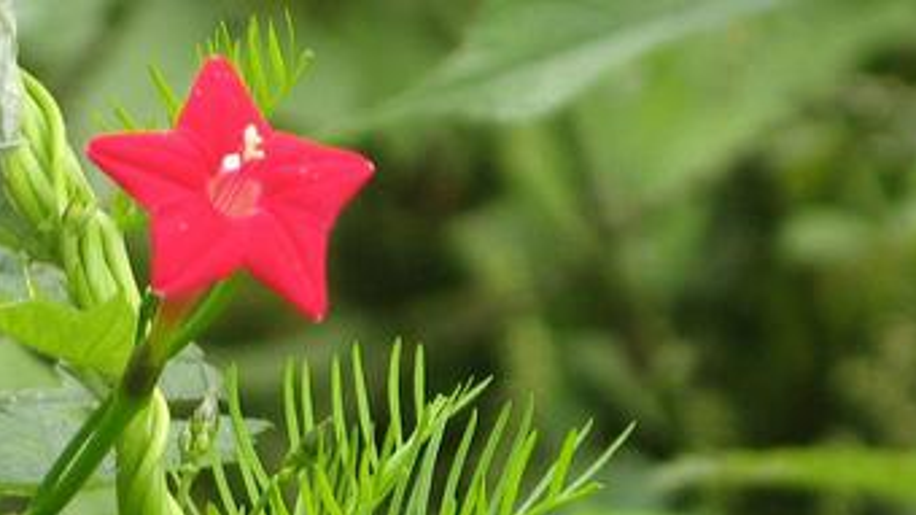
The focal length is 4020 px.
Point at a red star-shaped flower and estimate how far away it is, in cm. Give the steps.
Location: (235, 195)
Edges: (101, 136), (327, 249)
Span in pixels = √((327 - 101)² + (249 - 136)²) = 253 px
Physical span ≈ 1.9 cm
Depth = focal length · physical span / span in pixels = 4020 · 1.9 / 253 = 30.2 cm
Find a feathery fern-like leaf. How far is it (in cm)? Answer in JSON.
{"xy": [354, 508], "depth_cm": 31.2}
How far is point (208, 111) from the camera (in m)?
0.303
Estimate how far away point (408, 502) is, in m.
0.329
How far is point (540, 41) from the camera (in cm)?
66.9
